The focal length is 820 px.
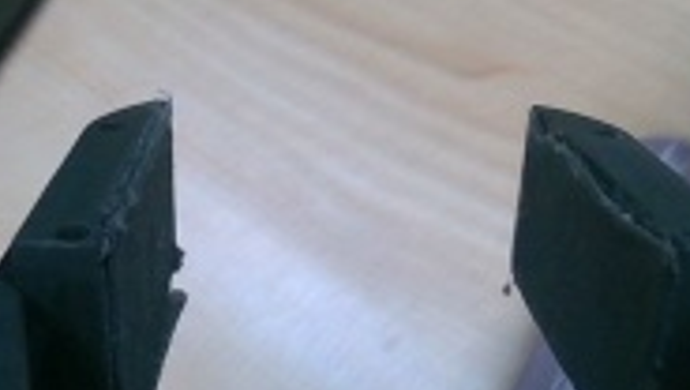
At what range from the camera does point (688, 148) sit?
198 millimetres

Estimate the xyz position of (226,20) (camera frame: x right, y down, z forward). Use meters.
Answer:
(-0.033, -0.049, 0.224)

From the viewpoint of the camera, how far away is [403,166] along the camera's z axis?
200 millimetres

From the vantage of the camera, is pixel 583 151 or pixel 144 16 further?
pixel 144 16

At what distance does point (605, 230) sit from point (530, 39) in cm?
15.6

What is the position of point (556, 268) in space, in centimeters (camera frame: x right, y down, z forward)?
(2.4, 0.8, 9.7)

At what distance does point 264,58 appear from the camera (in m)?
0.217

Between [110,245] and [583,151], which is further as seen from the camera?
[583,151]

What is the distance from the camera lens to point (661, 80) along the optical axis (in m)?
0.227

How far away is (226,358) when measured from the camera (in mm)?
166

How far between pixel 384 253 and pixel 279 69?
0.061 m

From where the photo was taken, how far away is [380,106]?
0.211 meters

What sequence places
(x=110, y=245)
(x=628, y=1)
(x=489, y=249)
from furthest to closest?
(x=628, y=1)
(x=489, y=249)
(x=110, y=245)

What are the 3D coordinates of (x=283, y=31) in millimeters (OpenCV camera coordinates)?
(-17, -45, 224)

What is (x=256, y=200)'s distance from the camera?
0.190 metres

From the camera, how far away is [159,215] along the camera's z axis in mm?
92

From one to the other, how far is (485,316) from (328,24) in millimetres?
95

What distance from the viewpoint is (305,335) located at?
17.1cm

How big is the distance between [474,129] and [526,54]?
34 mm

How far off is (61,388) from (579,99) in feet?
0.574

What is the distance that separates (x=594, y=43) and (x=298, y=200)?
102 mm

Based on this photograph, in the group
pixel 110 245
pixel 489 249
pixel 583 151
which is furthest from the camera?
pixel 489 249

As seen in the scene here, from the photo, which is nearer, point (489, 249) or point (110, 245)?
point (110, 245)
